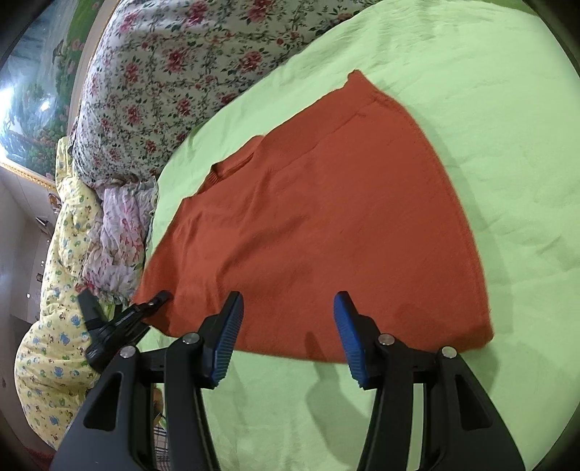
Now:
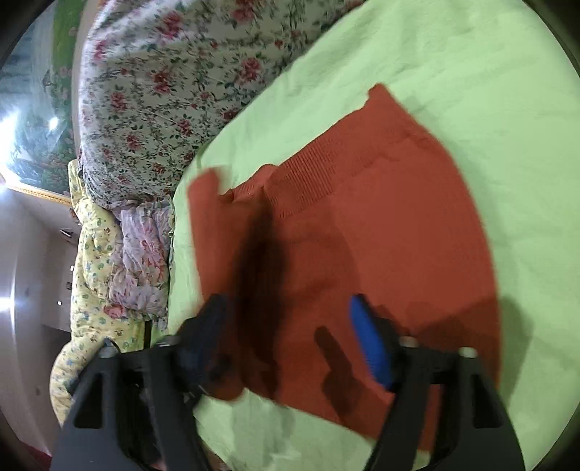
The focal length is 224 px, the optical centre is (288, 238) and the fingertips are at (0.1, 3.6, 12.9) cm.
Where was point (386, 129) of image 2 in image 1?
[359, 97]
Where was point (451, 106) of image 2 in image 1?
[411, 84]
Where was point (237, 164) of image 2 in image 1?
[228, 139]
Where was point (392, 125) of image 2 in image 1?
[364, 94]
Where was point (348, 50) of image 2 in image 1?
[335, 51]
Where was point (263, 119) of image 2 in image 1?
[258, 101]
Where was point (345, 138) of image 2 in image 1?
[327, 105]
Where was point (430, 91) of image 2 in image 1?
[395, 76]
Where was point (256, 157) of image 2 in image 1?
[247, 131]
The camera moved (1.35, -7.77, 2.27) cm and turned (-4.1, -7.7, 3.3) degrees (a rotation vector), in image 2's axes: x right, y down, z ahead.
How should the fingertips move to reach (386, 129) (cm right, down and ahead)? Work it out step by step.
Same point in image 1: (359, 97)
Lens distortion: too large to triangulate
Estimated depth: about 14.0 cm
Right of the camera: about 7.2 cm
Down from the camera: about -8.1 cm
From the fingertips = (right, down, depth) - fingertips = (7.2, -8.1, 14.0) - (0.1, 3.6, 12.9) = (7.1, -11.7, 1.1) cm
Would the fingertips close on that exact spot? no
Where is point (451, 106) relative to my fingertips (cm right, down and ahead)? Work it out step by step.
Same point in image 1: (411, 84)
Lens distortion: too large to triangulate
Estimated depth: about 11.2 cm
Right of the camera: about 12.3 cm
Down from the camera: about -10.0 cm
From the fingertips = (right, down, depth) - fingertips = (12.3, -10.0, 11.2) - (0.1, 3.6, 12.9) = (12.2, -13.6, -1.7) cm
Would the fingertips close on that exact spot? no
